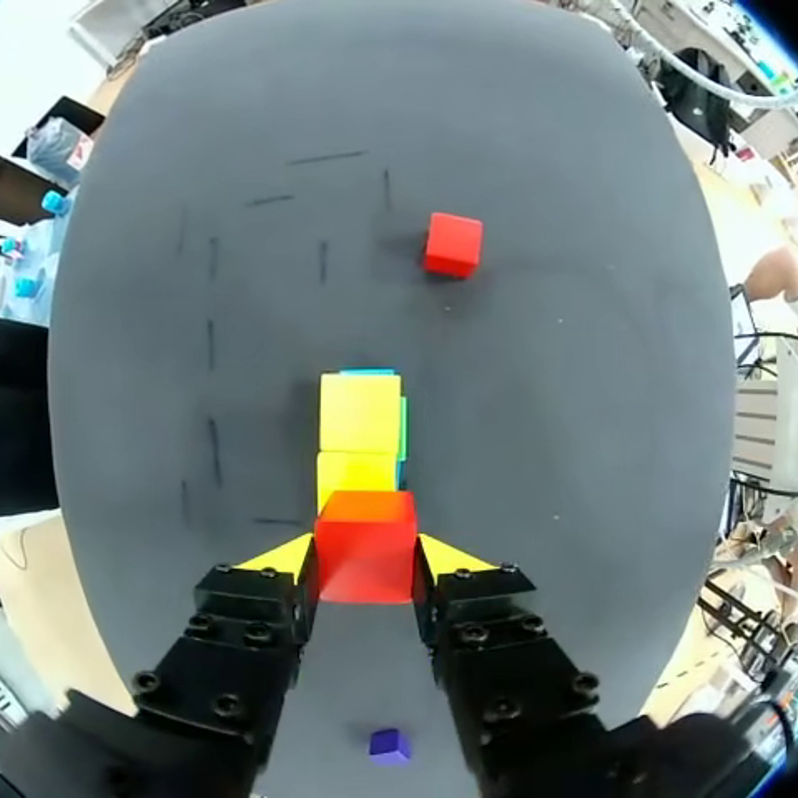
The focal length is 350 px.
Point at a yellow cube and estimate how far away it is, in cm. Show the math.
Location: (359, 403)
Edge pixels: (319, 411), (399, 414)
Size in the image = sqrt((399 - 319)^2 + (414 - 411)^2) = 80 px
Physical size: about 3.0 cm
Distance = focal length * physical size / size in the image = 350 * 3.0 / 80 = 13.1 cm
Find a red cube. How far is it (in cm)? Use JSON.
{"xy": [456, 236], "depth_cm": 18.2}
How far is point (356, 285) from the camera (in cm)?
21.9
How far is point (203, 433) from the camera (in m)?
0.233
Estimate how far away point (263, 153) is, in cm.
22.0
